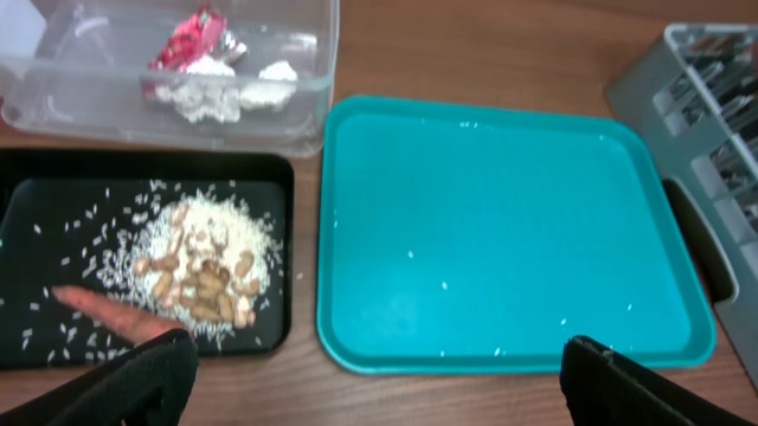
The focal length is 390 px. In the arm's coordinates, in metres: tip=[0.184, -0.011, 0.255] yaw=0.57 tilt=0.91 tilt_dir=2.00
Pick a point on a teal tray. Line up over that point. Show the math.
Teal tray: pixel (501, 244)
Going straight down, the gripper lands at: (325, 382)
Gap right in the picture ≈ 0.179 m
Gap up in the picture ≈ 0.140 m
Picture right, in the arm's axes = (cos(yaw), sin(yaw)) = (cos(0.57), sin(0.57)) = (0.842, 0.540)
Picture up, in the arm's axes = (-sin(yaw), cos(yaw)) = (-0.540, 0.842)
Move = gap right × picture right + gap up × picture up = 0.179 × (0.842, 0.540) + 0.140 × (-0.540, 0.842) = (0.075, 0.215) m
Goal = tip + move = (0.184, -0.011) + (0.075, 0.215) = (0.259, 0.204) m
Length of the move = √(0.075² + 0.215²) = 0.228 m
Lined up to begin with (within 0.02 m)? 0.228 ≥ 0.02, so no
